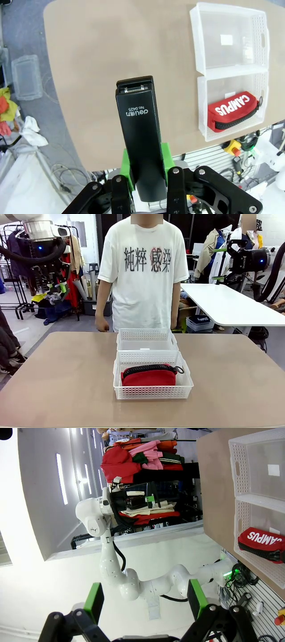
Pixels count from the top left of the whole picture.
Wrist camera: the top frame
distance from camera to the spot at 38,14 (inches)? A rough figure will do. The distance from the camera to the spot at 38,14 is 39 inches.
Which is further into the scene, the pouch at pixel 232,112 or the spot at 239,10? In this photo, of the pouch at pixel 232,112 and the spot at 239,10, the more distant one is the pouch at pixel 232,112.
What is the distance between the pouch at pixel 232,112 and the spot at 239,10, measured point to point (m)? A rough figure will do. The real-world distance between the pouch at pixel 232,112 and the spot at 239,10 is approximately 0.34 metres.
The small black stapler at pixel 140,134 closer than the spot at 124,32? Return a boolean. True
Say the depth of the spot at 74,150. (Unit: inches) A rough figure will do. In this image, the depth of the spot at 74,150 is roughly 60 inches.
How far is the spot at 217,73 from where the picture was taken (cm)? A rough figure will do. The z-distance from the camera to the spot at 217,73 is 43 centimetres.
